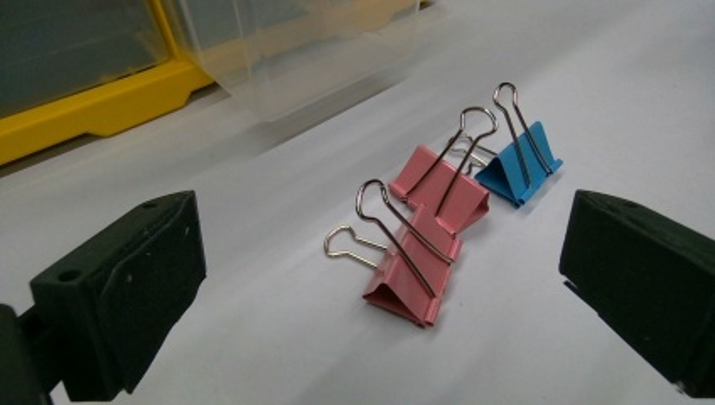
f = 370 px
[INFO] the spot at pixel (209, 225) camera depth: 0.17 m
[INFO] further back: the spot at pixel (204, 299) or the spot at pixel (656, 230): The spot at pixel (204, 299)
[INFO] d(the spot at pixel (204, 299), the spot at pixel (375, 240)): 0.07 m
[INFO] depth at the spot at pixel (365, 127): 0.22 m
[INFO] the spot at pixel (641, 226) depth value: 0.07 m
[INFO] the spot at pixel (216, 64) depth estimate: 0.20 m
